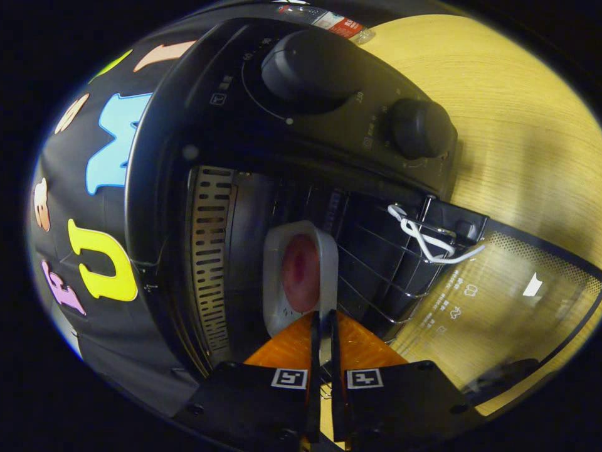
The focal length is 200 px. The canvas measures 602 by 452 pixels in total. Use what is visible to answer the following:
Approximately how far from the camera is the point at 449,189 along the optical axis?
12.6cm

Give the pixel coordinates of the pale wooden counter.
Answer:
(525, 125)

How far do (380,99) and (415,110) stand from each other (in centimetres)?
1.7

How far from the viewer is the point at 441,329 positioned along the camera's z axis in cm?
11.4

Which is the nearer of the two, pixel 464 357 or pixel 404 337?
pixel 464 357

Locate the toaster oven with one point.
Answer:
[174, 157]

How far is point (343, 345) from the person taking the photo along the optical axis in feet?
0.289

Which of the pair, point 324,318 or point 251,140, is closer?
point 251,140

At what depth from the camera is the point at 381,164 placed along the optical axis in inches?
3.39

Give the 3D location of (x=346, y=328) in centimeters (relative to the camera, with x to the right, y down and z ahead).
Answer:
(2.6, 7.3, 10.8)

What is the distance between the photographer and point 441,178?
11.2 cm

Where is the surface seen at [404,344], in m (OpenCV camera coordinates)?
(0.094, 0.133, 0.142)

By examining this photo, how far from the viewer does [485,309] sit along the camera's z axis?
85mm

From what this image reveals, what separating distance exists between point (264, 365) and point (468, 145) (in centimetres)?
22.3

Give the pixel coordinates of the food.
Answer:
[301,272]

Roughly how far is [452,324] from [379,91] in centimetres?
18.8

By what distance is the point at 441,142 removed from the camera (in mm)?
76

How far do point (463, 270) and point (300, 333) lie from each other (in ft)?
0.419

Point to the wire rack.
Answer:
(387, 270)

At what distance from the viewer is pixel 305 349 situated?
87 millimetres

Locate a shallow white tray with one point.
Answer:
[274,251]

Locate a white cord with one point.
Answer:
(424, 242)

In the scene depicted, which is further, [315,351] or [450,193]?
[450,193]
